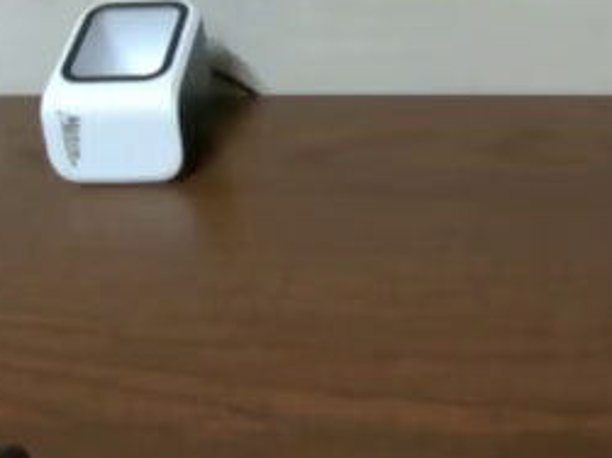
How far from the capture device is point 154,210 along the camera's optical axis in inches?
19.80

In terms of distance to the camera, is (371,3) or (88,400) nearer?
(88,400)

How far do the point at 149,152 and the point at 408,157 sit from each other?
0.543 ft

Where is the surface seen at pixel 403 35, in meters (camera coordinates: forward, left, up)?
(0.586, -0.074, 0.145)

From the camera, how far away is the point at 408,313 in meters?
0.389

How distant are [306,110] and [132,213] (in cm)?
16.8

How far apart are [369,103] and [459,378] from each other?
31.0cm

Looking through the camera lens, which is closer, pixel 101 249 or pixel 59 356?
pixel 59 356

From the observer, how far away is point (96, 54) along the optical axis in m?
0.542

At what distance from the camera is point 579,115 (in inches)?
21.69

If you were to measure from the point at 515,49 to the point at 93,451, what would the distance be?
1.319ft

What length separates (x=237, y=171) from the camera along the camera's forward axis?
0.536m

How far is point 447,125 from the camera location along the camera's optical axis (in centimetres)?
56.1

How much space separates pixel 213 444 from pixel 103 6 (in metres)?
0.359

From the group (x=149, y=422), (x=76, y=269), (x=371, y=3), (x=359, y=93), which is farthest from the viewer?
(x=359, y=93)

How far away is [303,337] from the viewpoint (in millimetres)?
383

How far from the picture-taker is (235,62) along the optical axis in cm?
63.0

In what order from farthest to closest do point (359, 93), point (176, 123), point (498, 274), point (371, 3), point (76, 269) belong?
1. point (359, 93)
2. point (371, 3)
3. point (176, 123)
4. point (76, 269)
5. point (498, 274)

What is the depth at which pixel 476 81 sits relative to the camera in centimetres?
59.2

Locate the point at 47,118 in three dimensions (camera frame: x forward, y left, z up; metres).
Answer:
(0.517, 0.157, 0.069)

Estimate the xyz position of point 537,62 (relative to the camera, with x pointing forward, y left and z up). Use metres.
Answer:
(0.572, -0.174, 0.125)

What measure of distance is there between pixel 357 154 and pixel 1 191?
23.2 cm
